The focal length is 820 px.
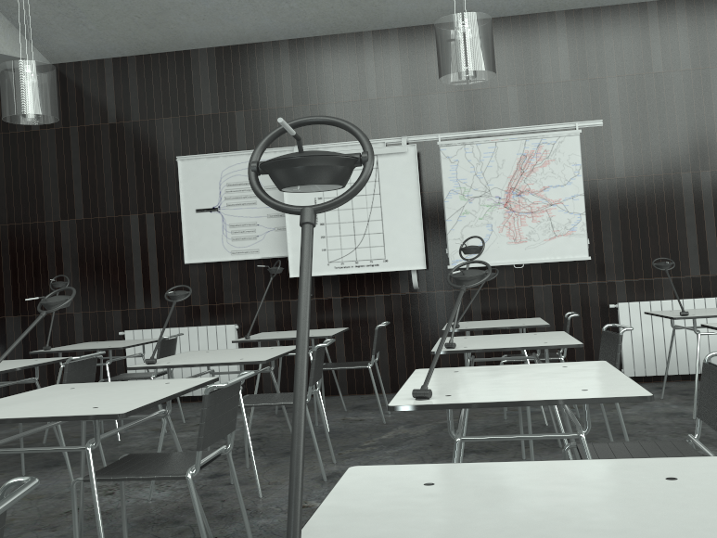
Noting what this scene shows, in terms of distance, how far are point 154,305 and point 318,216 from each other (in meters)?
1.78

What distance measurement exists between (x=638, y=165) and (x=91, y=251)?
499 cm

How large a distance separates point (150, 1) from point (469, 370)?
5.24 metres

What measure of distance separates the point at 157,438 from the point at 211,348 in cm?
173

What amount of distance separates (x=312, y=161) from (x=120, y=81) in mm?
7331

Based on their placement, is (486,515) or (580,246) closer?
(486,515)

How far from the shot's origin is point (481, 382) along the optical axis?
261cm

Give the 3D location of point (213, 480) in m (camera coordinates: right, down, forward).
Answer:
(-0.77, 1.12, 4.38)

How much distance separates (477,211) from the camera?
707cm

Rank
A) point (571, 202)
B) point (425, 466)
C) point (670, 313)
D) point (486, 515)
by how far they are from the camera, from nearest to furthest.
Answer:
point (486, 515) < point (425, 466) < point (670, 313) < point (571, 202)

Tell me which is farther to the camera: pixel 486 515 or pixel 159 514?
pixel 159 514

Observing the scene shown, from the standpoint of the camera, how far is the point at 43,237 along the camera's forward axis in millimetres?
7765

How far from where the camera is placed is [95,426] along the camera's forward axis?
2.58 metres

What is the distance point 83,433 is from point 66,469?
184 cm

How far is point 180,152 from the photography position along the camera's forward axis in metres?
7.60

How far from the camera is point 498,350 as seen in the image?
380cm

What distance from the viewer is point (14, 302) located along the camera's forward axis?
7.80m

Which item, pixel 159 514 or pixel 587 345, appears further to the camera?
pixel 587 345

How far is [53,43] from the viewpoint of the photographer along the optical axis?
24.6 feet

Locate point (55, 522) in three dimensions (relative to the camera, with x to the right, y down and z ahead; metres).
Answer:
(-1.37, 1.15, 3.74)

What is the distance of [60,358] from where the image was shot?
496cm

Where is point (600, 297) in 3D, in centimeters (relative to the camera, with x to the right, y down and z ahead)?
(207, 24, 701)

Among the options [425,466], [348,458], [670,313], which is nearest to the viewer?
[425,466]
